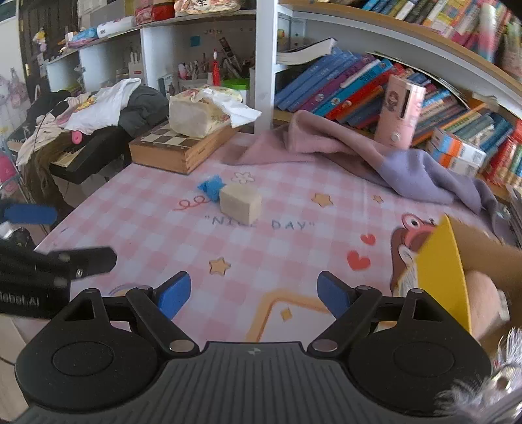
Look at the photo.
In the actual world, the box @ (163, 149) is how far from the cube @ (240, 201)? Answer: approx 7.8 inches
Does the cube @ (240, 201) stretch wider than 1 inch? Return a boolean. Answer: True
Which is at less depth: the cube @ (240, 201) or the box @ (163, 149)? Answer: The cube, it seems.
